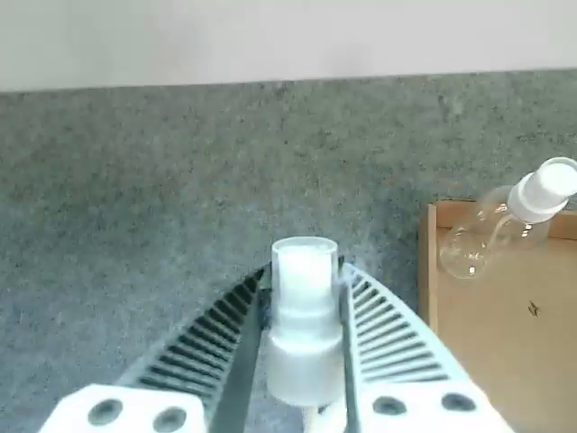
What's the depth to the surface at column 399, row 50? 13.7in
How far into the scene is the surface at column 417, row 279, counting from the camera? 12.0in
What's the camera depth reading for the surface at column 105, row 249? 12.9in
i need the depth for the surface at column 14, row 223 13.5in
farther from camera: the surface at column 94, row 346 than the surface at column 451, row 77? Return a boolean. false
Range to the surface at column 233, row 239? 12.8in
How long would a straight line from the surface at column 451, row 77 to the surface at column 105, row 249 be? 13.0in
